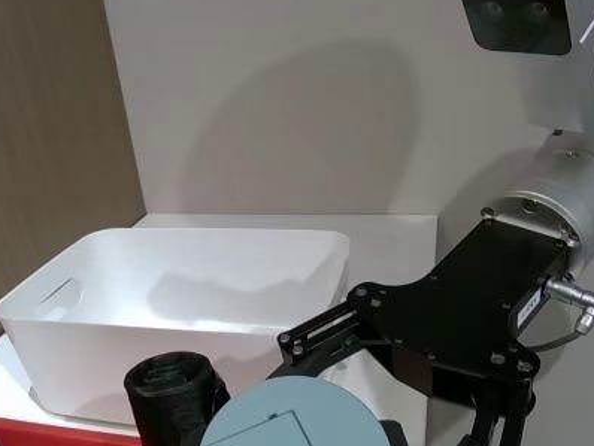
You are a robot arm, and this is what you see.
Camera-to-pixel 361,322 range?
0.261 m

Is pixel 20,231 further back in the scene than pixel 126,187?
no

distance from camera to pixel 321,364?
0.259 m

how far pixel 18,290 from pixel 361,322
0.388 m

